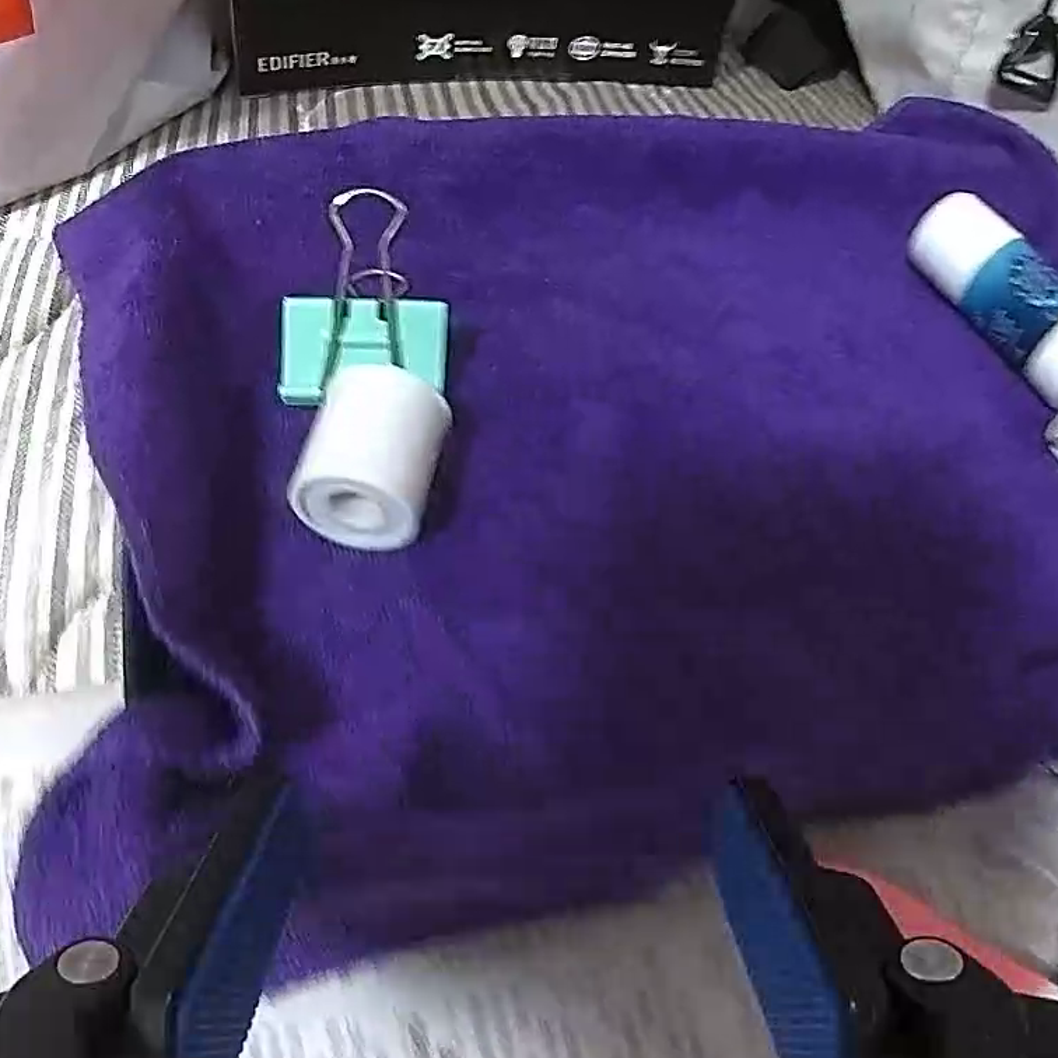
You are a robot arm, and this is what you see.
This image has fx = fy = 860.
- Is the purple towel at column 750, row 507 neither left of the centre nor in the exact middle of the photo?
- yes
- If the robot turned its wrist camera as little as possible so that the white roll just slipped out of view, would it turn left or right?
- right
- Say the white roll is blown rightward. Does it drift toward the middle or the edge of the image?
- the middle
